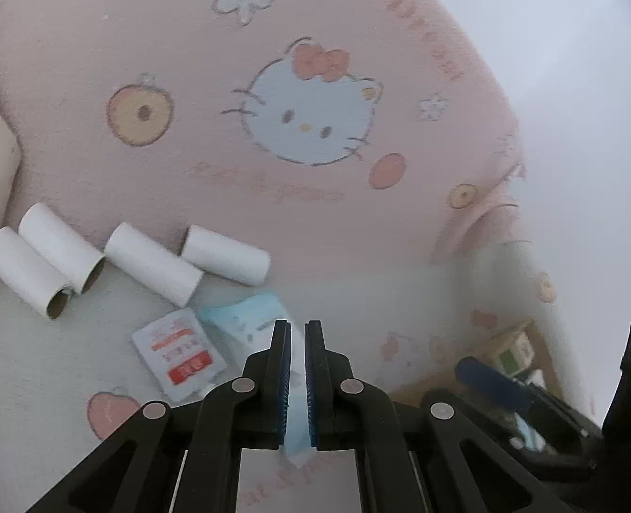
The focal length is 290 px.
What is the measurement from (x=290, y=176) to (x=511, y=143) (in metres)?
0.443

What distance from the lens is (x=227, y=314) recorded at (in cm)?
28.2

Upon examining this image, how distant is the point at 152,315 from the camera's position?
0.839ft

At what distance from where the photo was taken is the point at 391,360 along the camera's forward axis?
0.430 metres

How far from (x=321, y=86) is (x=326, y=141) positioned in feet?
0.238

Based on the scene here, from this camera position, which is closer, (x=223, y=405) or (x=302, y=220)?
(x=223, y=405)

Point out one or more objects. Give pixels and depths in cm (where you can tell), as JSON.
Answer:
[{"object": "small white-and-red spout pouch", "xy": [177, 351], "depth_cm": 24.4}, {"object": "pale blue flat packet", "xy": [243, 318], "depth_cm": 28.2}, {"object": "pink cartoon-cat blanket", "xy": [214, 58], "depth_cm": 22.0}, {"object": "cardboard box", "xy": [540, 342]}]

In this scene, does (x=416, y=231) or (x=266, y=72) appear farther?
(x=416, y=231)

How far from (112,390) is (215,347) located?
0.115m

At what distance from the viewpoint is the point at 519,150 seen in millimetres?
458

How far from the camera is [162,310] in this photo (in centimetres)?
26.6

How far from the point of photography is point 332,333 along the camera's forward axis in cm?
38.9

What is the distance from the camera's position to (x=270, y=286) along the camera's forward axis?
37.2 centimetres

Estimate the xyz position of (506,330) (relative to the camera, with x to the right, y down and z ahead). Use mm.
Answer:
(357, 136, 442)

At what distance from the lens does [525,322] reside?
424mm

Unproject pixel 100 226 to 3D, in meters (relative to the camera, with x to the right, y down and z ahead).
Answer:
(-0.239, -0.034, 0.257)

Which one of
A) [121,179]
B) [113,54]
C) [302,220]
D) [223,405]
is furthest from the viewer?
[302,220]

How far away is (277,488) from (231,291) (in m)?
0.229
